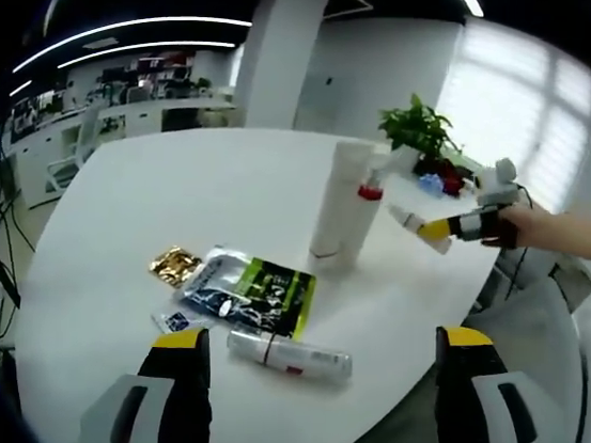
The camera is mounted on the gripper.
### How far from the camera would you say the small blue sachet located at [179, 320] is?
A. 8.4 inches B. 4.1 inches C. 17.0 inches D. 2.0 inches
A

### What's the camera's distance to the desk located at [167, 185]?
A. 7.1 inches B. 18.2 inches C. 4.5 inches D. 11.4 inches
B

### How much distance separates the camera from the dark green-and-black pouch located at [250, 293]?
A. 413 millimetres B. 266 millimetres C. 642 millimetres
B

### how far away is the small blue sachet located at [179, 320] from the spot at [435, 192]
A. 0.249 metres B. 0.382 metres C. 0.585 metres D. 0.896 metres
D

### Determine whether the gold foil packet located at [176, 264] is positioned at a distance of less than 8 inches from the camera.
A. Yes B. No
B

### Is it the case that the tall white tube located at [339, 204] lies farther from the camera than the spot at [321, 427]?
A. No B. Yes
B

